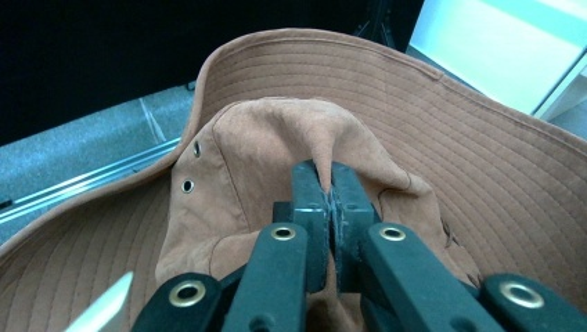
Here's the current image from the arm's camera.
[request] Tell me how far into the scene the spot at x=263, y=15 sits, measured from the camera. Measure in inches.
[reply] 48.7
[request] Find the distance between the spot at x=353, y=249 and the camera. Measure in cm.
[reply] 8.1
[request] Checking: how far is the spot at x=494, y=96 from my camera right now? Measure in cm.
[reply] 138.6
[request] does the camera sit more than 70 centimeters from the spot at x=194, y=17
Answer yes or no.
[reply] Yes.
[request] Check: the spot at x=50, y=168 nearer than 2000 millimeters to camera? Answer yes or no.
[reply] Yes.
